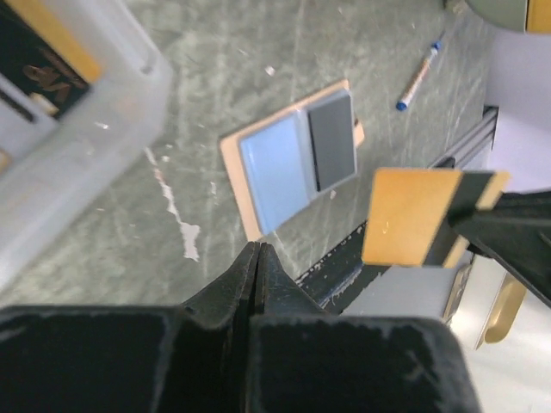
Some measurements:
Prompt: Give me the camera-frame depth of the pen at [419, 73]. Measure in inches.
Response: 16.2 in

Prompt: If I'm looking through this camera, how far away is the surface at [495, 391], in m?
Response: 0.932 m

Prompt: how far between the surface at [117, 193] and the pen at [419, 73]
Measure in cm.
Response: 37.5 cm

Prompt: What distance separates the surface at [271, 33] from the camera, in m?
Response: 0.262 m

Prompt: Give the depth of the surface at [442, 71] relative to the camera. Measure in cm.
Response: 46.7 cm

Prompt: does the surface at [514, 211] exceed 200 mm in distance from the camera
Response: no

